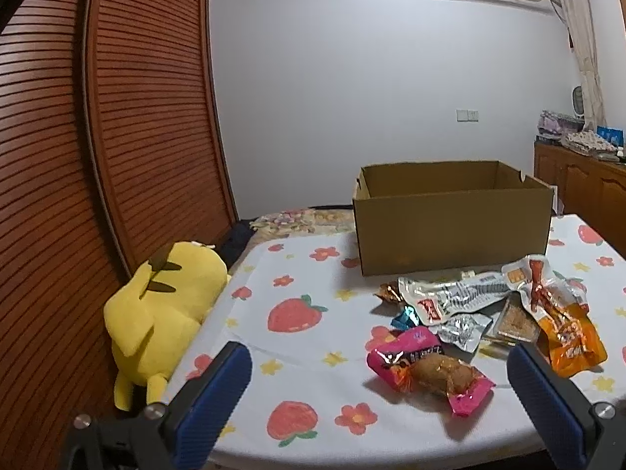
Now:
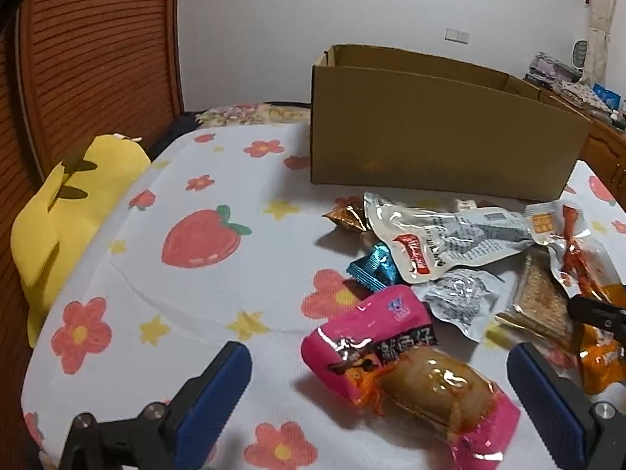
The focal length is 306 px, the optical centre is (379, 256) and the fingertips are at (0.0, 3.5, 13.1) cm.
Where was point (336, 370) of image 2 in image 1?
[385, 367]
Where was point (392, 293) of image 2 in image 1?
[415, 330]
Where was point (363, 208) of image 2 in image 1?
[397, 287]
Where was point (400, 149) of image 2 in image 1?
[418, 246]
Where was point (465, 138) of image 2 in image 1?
[459, 230]
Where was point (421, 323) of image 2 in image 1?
[433, 344]
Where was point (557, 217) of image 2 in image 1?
[527, 269]
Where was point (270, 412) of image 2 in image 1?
[350, 399]
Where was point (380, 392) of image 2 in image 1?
[410, 377]
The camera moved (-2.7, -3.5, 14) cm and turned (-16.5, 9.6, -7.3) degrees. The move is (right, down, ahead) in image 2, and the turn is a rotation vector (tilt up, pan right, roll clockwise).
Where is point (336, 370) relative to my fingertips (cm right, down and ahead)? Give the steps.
Same point in image 1: (385, 367)
Lens distortion: small
Without the rotation = (385, 367) rotated by (16.5, -9.6, 7.3) degrees = (326, 272)
Disparity in y = 272 - 370 = -98 px
Pixels from centre = 272 - 256 = 16 px
Depth = (focal length * move down - pixels from centre * move ahead) / disparity = (306 * (-3.5) - 16 * 14) / (-98) = (-1071 - 224) / (-98) = -1295 / (-98) = 13.2 cm
Right of the camera ≈ -2.0 cm
Down from the camera ≈ 5.2 cm
From the fingertips = (right, down, depth) - fingertips = (-2.0, 5.2, 13.2) - (0.0, 3.5, 13.1) = (-2.0, 1.7, 0.1) cm
If I closed now, would that point be between the fingertips? maybe
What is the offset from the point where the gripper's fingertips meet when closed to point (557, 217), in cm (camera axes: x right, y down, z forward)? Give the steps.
Same point in image 1: (527, 269)
Lens distortion: too large to triangulate
Depth by eye ≈ 23.0 cm
Right of the camera ≈ 15.3 cm
Down from the camera ≈ -3.3 cm
From the fingertips = (right, down, depth) - fingertips = (15.3, -3.3, 23.0) - (0.0, 3.5, 13.1) = (15.3, -6.8, 9.9) cm
If I closed now, would that point be between the fingertips? no
